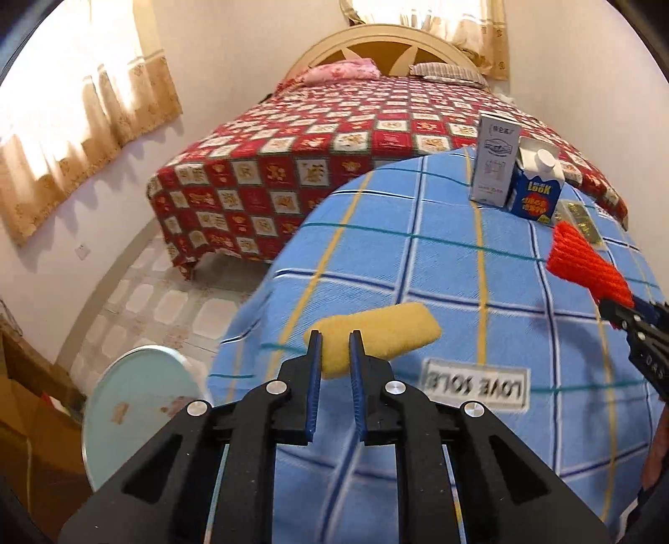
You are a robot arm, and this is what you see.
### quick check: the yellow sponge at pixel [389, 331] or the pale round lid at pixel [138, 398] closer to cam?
yellow sponge

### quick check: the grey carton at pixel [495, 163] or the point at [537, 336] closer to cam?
point at [537, 336]

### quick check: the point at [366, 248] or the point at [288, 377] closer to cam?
point at [288, 377]

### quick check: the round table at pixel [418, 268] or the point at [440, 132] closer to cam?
round table at pixel [418, 268]

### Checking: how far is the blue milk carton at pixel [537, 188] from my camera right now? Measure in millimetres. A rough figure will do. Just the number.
253

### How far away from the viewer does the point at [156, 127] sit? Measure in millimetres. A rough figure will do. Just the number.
1346

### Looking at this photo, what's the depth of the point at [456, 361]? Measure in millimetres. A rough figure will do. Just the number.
179

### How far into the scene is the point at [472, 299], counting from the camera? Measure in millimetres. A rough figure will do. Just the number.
216

